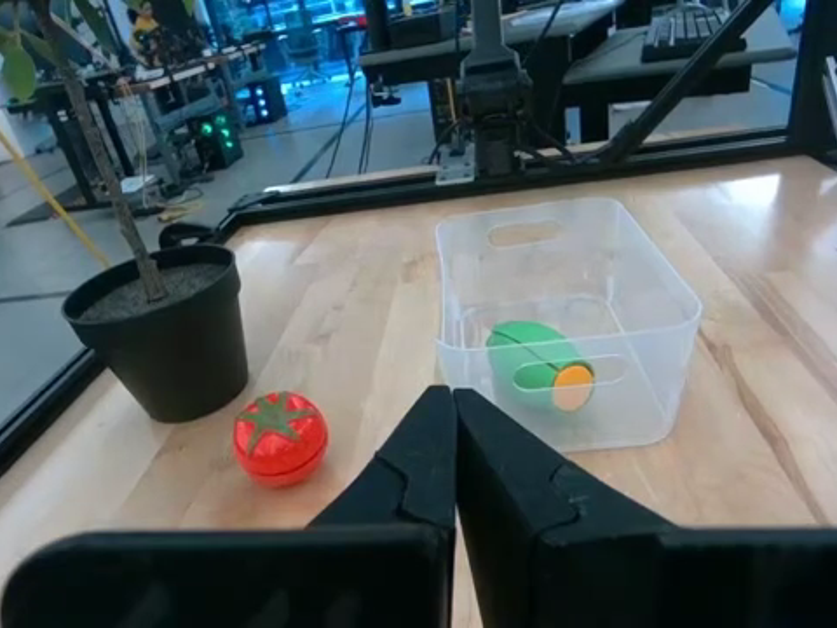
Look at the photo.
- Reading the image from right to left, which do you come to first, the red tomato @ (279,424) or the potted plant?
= the red tomato
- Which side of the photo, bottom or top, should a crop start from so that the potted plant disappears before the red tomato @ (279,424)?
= top
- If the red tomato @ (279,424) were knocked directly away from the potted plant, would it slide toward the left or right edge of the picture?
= right
